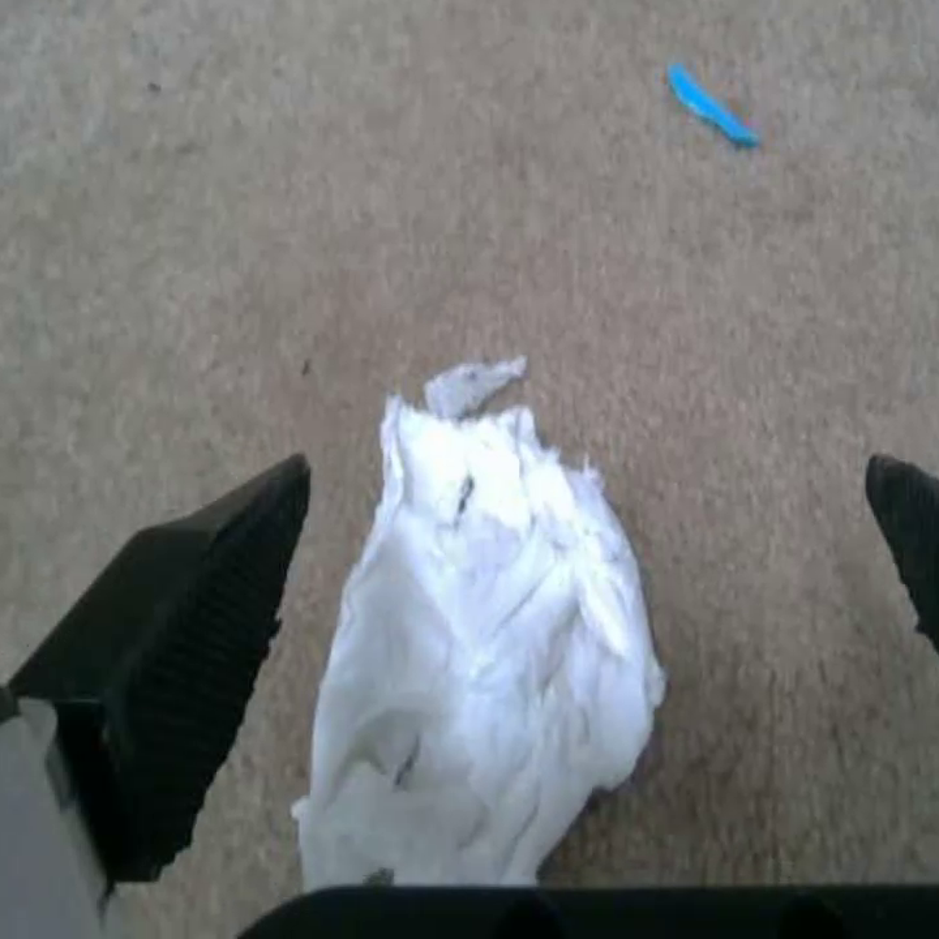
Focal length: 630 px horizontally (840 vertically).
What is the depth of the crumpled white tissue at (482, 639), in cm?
14.0
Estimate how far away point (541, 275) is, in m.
0.205
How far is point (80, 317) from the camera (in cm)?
19.0
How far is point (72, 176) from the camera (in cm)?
21.2
